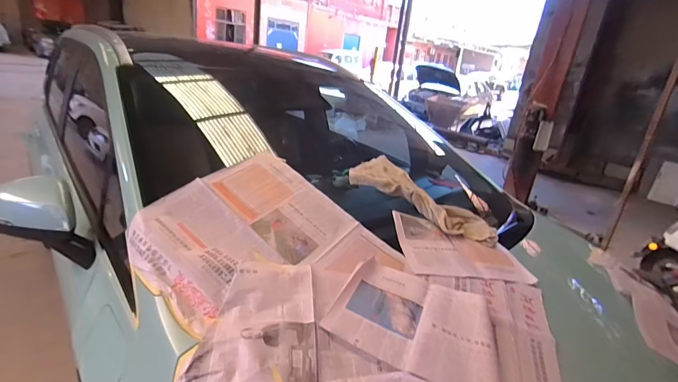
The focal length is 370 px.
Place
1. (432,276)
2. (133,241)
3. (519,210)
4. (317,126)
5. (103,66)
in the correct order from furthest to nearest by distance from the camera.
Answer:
(317,126)
(519,210)
(103,66)
(432,276)
(133,241)

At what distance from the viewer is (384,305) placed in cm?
86.9

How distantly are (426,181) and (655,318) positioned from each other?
40.75 inches

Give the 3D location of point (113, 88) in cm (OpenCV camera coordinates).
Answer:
(-76.4, -34.7, 125.0)

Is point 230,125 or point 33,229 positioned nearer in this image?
point 33,229

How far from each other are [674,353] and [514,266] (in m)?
0.478

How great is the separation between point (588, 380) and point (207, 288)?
6.253 ft

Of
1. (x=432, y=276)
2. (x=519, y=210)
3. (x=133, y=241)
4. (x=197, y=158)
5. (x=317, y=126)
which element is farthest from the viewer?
(x=317, y=126)

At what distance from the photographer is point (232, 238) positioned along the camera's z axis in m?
0.923

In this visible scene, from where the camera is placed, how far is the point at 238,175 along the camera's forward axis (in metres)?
1.079

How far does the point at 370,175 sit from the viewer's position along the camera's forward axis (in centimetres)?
129.8

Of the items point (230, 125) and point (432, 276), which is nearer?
point (432, 276)

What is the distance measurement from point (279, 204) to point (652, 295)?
1239 millimetres

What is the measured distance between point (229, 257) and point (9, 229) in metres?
0.686

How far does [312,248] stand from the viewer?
3.263 feet

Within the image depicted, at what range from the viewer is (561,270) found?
2084 millimetres

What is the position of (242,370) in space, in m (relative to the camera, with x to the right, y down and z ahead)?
(-0.174, 0.323, 0.664)

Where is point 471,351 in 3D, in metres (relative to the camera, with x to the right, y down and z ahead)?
(0.280, 0.340, 0.780)

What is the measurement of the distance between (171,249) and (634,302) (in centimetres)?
134.3

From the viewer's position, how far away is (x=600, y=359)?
1670mm

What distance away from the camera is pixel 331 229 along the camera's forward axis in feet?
3.503

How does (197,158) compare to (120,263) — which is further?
(197,158)

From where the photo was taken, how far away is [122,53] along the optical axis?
1461 millimetres
